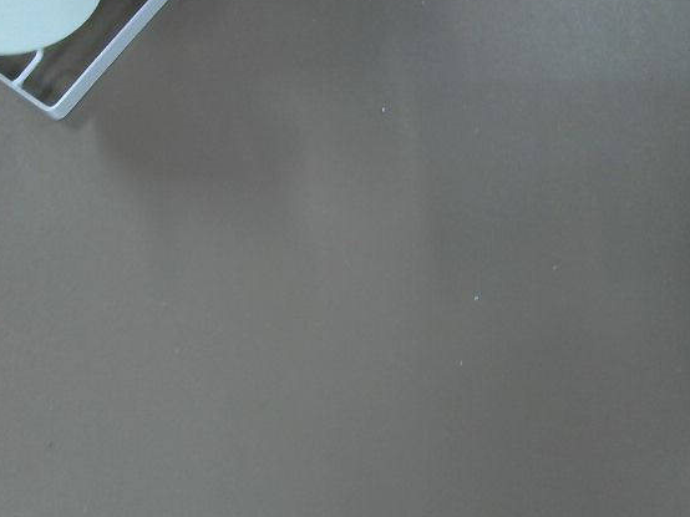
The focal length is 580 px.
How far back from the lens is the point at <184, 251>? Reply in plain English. From the viewpoint of this photo, the point at <184, 251> is 328 mm away.
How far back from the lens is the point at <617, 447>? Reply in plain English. From the viewpoint of this photo, the point at <617, 447> is 346 mm away.
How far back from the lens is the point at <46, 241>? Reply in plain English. From the viewpoint of this photo, the point at <46, 241> is 319 mm away.
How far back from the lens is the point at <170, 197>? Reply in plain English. From the viewpoint of this photo, the point at <170, 197> is 331 mm away.
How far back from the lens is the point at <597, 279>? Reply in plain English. From the viewpoint of this photo, the point at <597, 279> is 359 mm away.
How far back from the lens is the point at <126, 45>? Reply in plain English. From the viewpoint of this photo, the point at <126, 45> is 340 mm away.
